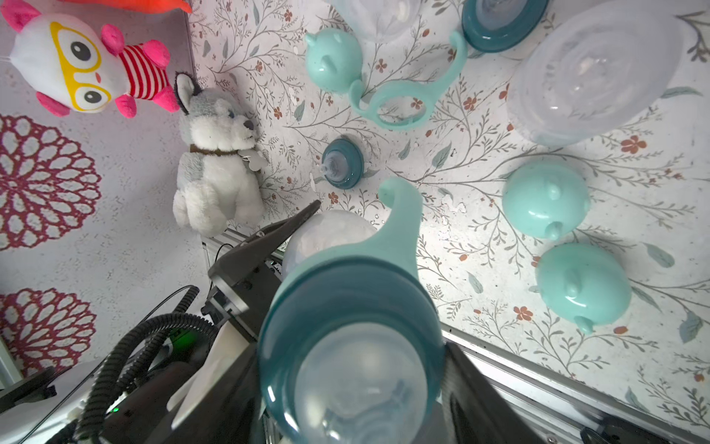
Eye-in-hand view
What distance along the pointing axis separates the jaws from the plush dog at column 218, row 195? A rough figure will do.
about 33 centimeters
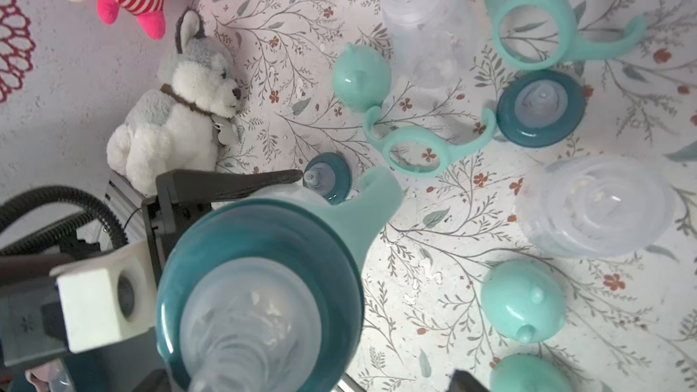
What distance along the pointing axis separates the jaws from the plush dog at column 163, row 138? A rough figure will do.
about 37 centimeters
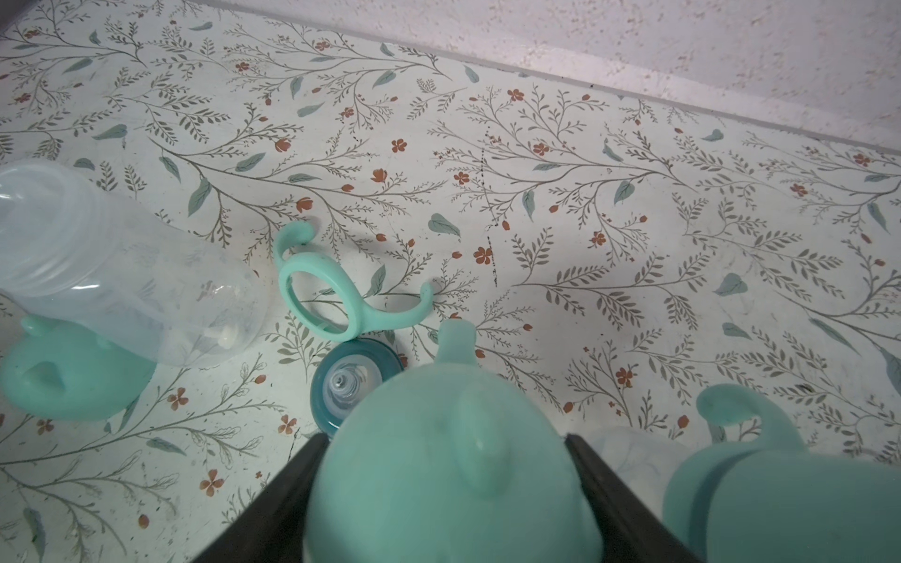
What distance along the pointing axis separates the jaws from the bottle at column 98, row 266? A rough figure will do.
about 6 centimeters
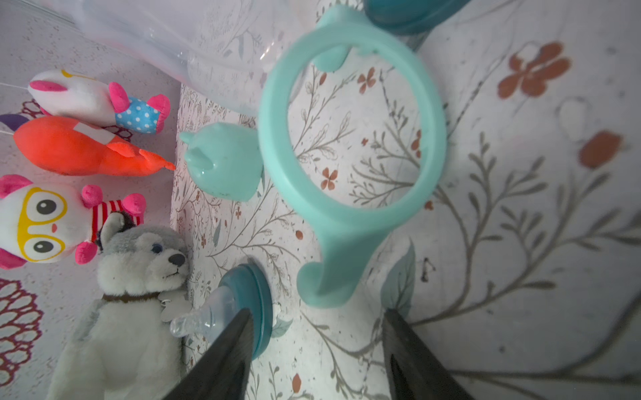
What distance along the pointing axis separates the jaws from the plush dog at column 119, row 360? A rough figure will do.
about 9 centimeters
